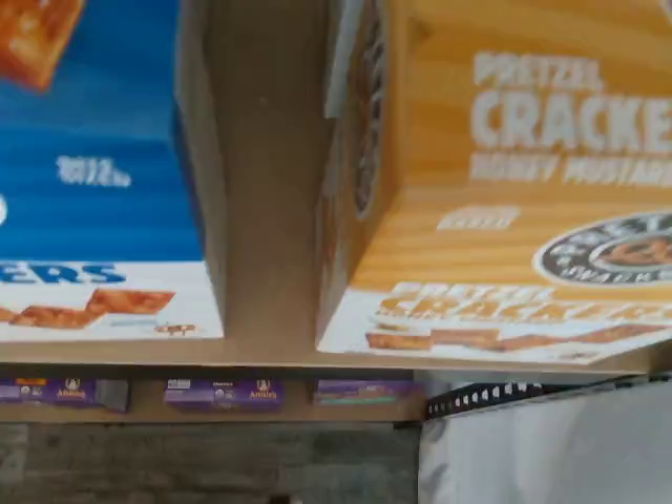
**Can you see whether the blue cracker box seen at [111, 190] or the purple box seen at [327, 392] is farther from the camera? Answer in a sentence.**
In this photo, of the blue cracker box seen at [111, 190] and the purple box seen at [327, 392], the more distant one is the purple box.

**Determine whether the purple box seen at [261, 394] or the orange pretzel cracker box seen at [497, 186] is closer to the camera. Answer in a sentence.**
From the camera's viewpoint, the closer of the purple box seen at [261, 394] and the orange pretzel cracker box seen at [497, 186] is the orange pretzel cracker box.

